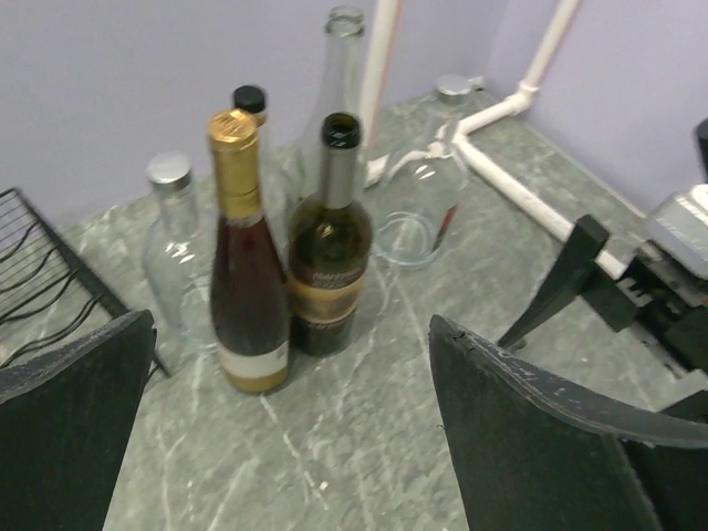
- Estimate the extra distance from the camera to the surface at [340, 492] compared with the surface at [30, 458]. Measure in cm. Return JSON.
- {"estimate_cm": 37.5}
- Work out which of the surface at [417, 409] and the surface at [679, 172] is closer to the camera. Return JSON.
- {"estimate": "surface at [417, 409]"}
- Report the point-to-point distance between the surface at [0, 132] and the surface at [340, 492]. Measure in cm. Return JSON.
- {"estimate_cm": 50.8}
